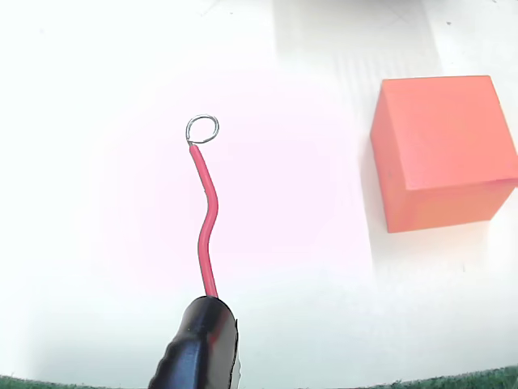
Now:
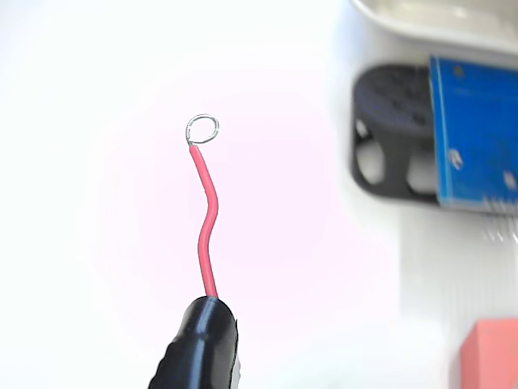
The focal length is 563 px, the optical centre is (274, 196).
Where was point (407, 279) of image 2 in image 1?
[279, 82]
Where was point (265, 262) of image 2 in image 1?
[99, 91]
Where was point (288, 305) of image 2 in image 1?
[128, 134]
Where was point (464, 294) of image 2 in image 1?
[359, 94]
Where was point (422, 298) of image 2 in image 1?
[303, 103]
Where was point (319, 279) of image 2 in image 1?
[164, 98]
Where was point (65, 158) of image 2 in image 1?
out of view
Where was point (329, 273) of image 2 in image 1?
[176, 89]
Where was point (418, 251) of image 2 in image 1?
[291, 50]
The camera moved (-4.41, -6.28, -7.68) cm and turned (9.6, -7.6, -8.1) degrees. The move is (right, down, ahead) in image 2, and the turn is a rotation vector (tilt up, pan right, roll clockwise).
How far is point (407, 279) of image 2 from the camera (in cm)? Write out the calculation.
Same point in image 1: (279, 82)
Lens distortion: too large to triangulate
Depth ≈ 36.3 cm
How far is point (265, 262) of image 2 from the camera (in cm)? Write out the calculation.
Same point in image 1: (99, 91)
Lens distortion: too large to triangulate
Depth ≈ 37.8 cm
